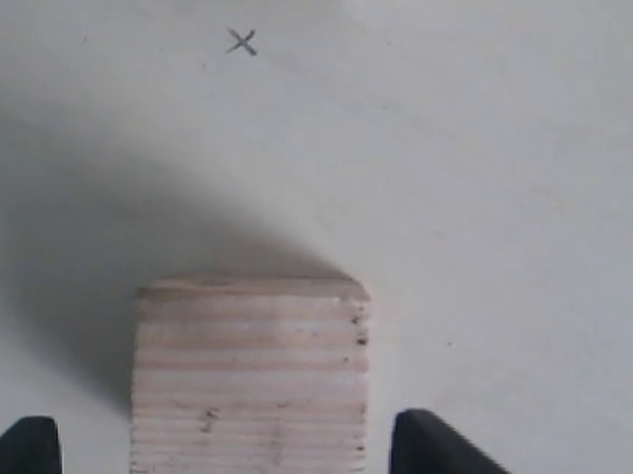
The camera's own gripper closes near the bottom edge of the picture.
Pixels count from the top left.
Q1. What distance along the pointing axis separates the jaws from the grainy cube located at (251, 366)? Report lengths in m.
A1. 0.037 m

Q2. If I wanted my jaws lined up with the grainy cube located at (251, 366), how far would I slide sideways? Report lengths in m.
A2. 0.006 m right

